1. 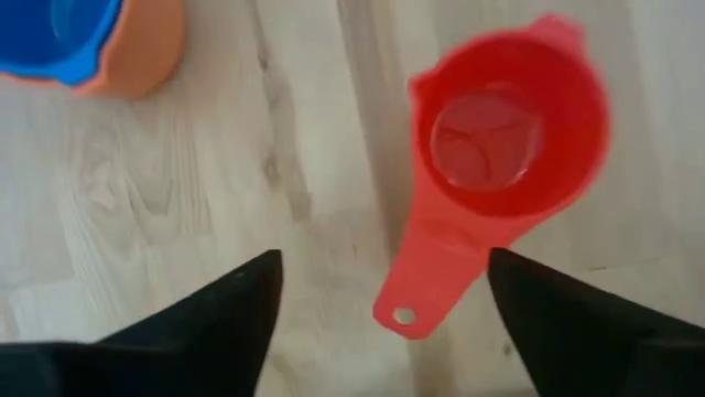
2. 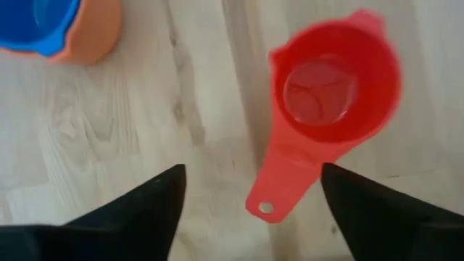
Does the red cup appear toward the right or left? right
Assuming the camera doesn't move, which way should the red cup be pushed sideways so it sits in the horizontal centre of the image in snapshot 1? left
